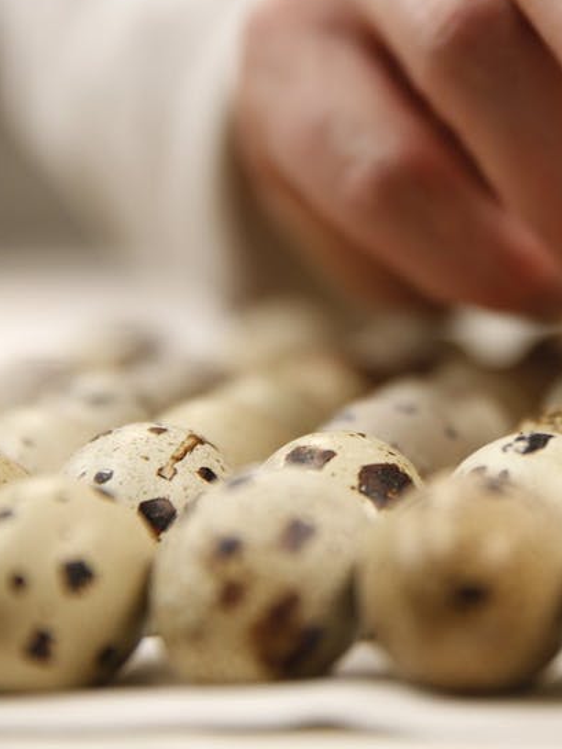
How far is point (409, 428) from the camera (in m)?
0.39
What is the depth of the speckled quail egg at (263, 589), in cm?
31.4
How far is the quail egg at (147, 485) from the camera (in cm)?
35.0
